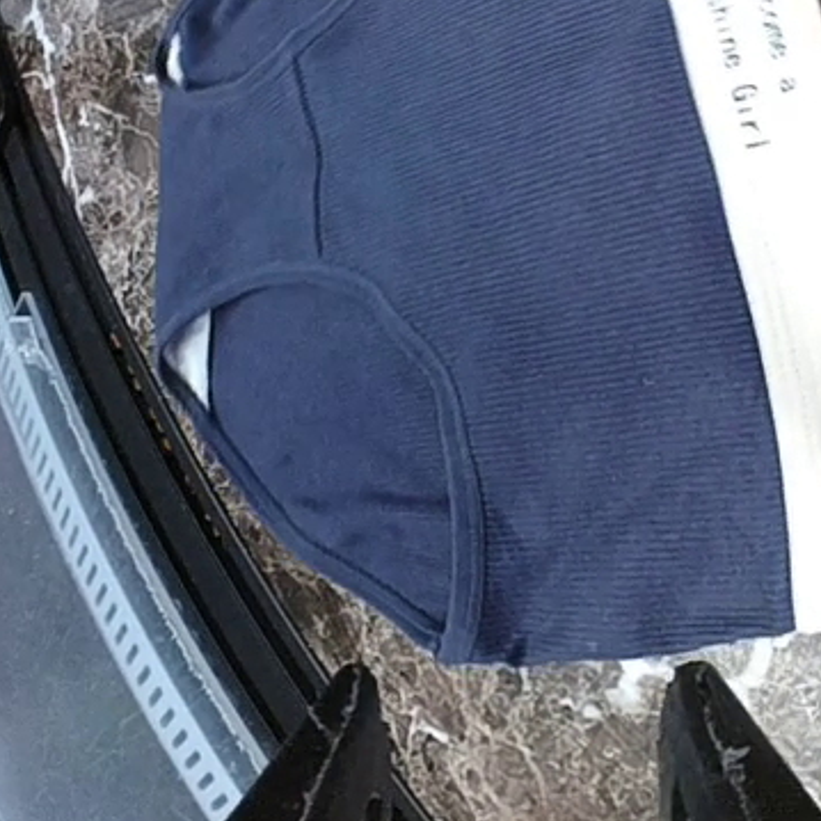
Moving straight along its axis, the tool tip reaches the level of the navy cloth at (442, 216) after 141 millimeters.
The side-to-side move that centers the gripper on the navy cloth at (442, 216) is 22 millimeters to the left.
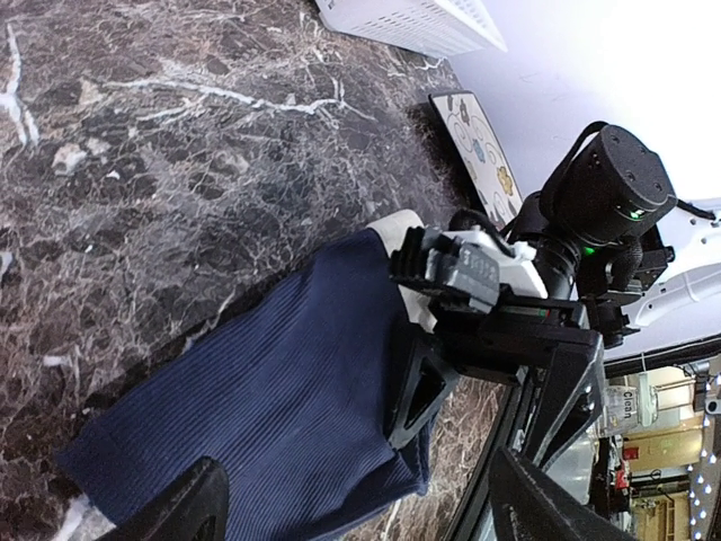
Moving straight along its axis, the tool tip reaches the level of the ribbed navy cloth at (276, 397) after 71 millimeters.
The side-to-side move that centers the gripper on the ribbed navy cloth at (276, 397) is 38 millimeters to the left.
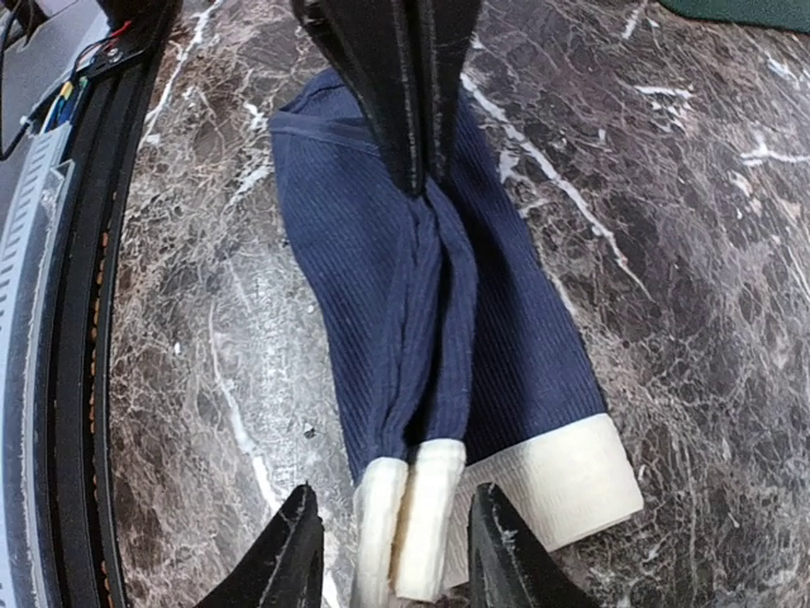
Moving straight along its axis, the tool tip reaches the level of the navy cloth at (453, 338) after 29 millimeters.
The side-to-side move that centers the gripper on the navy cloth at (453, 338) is 14 millimeters to the right.
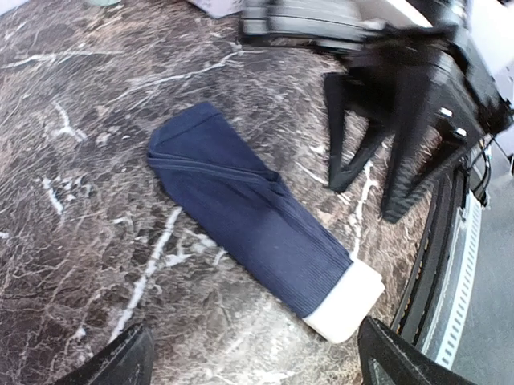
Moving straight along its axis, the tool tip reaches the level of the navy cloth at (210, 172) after 155 millimeters.
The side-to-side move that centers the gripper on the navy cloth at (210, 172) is 37 millimeters to the left.
